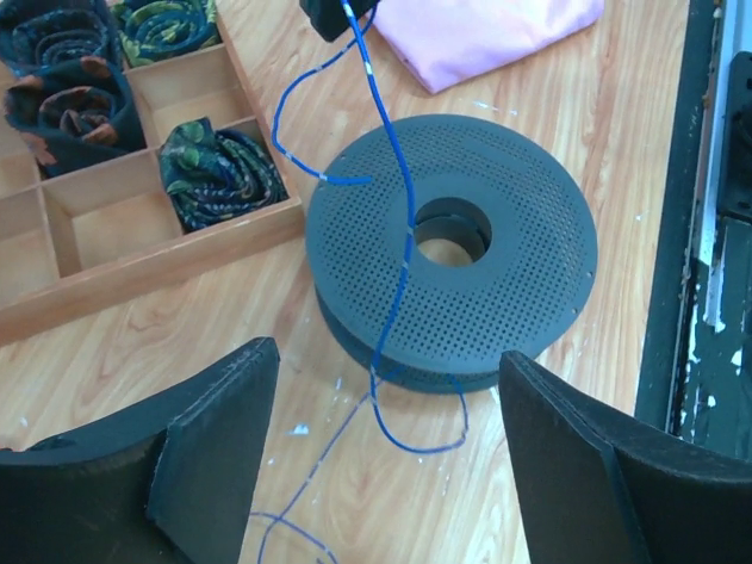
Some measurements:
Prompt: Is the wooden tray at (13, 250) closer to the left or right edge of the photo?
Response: left

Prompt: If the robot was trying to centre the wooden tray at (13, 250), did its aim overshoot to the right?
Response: yes

